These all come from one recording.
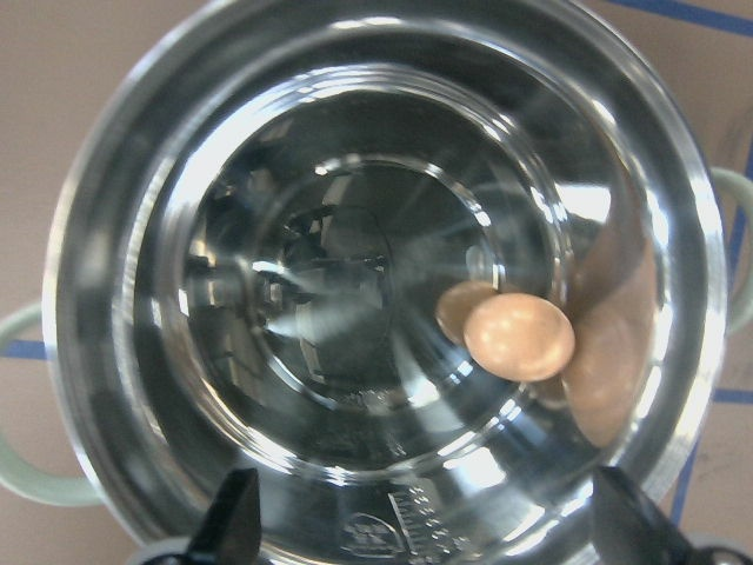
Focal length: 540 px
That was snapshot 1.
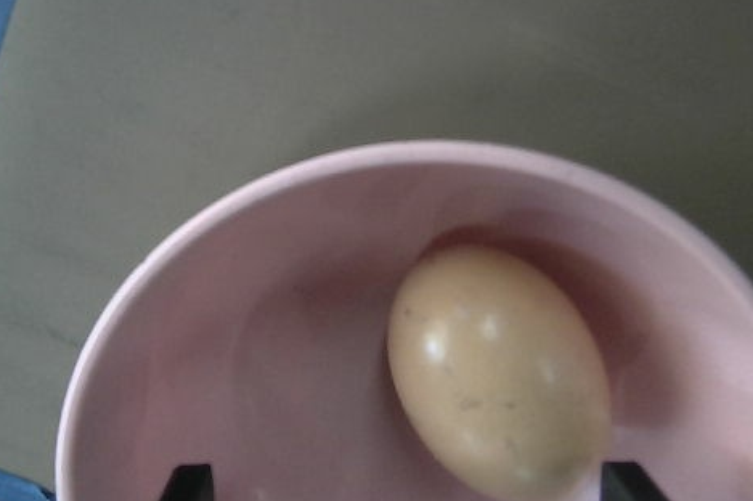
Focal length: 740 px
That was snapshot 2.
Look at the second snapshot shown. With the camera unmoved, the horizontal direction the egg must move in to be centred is left.
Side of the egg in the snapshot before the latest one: right.
